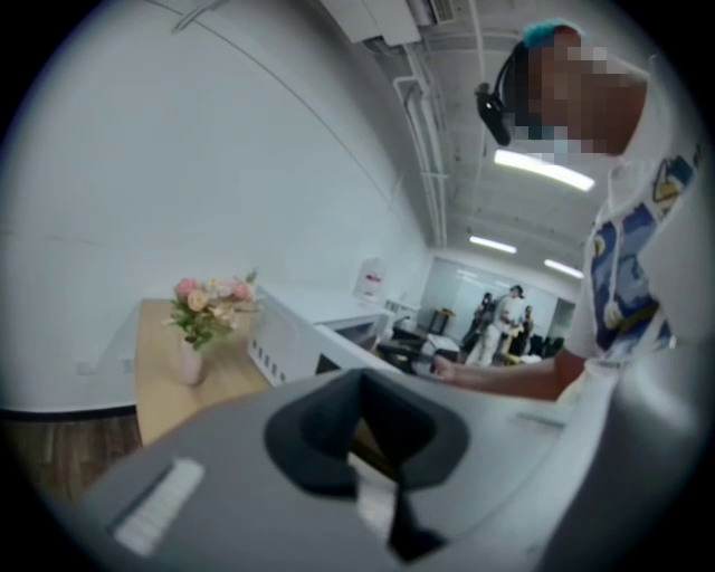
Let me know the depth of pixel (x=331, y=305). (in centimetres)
49.1 cm
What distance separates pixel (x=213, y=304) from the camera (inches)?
10.2 in
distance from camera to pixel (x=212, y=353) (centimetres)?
41.3 cm
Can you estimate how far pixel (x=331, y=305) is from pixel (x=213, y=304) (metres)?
0.302 m
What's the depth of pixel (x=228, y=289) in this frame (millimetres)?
275 mm
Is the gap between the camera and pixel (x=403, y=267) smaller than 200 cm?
No
